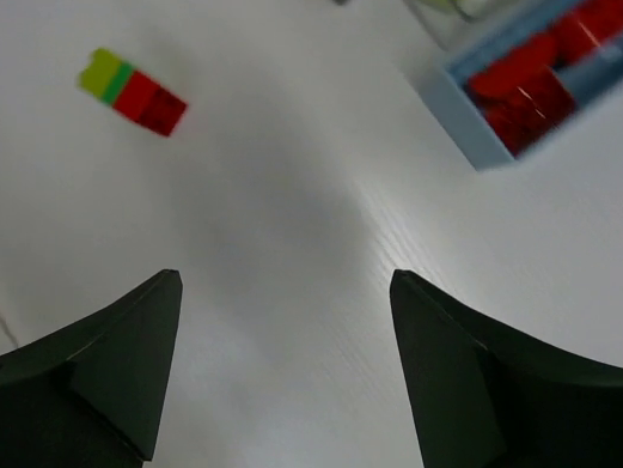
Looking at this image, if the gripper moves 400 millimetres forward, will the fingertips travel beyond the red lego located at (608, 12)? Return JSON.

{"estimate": true}

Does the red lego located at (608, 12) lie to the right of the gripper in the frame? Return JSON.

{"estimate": true}

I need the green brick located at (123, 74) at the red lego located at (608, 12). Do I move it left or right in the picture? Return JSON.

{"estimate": "right"}

